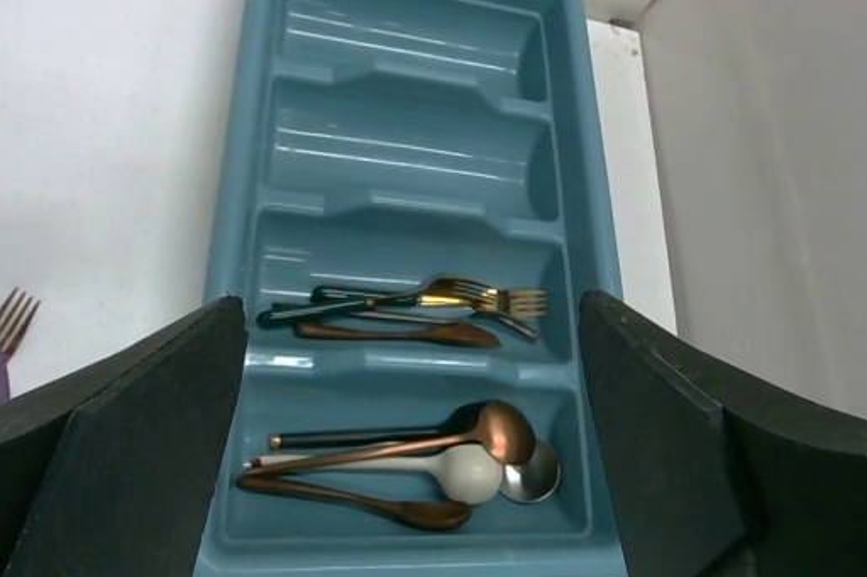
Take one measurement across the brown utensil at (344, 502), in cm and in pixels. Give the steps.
True span ≈ 15.1 cm
Edge pixels: (246, 490), (468, 519)
Span in pixels = sqrt((468 - 246)^2 + (519 - 490)^2) = 224 px
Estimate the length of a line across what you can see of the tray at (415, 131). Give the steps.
True span ≈ 29.2 cm
Edge pixels: (210, 252), (615, 258)
Span in pixels = sqrt((615 - 210)^2 + (258 - 252)^2) = 405 px
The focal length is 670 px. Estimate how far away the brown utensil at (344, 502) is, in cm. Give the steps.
Depth = focal length * true span / span in pixels = 670 * 15.1 / 224 = 45.2 cm
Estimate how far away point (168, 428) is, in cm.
10.6
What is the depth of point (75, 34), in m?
0.557
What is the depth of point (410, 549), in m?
0.401
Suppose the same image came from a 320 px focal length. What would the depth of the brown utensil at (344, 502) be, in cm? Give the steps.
Depth = focal length * true span / span in pixels = 320 * 15.1 / 224 = 21.6 cm
